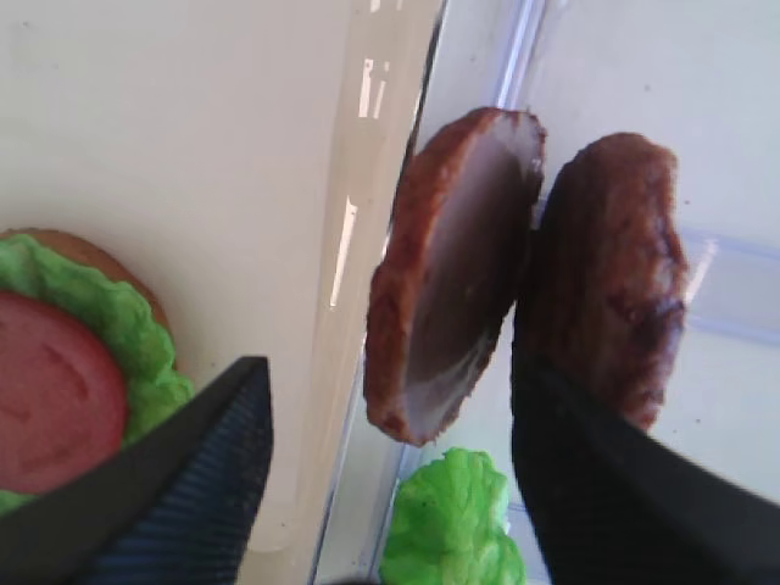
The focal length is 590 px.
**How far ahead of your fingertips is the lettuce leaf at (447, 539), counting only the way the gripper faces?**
2.8 inches

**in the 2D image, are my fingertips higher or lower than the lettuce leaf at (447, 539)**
Higher

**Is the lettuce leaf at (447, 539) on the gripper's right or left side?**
Right

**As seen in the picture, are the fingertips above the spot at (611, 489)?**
Yes

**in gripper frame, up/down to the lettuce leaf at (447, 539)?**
Down: 4.4 inches

